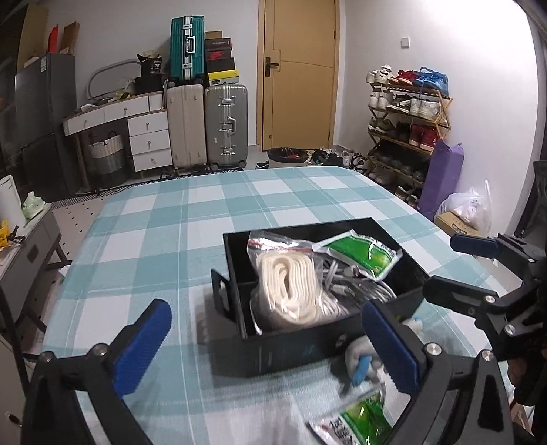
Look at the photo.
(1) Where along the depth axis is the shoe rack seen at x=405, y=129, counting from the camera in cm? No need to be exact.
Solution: 135
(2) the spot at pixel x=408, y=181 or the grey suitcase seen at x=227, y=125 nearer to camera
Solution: spot at pixel x=408, y=181
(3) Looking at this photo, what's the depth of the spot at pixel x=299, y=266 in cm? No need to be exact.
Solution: 18
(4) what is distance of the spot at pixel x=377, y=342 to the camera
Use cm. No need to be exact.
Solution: 9
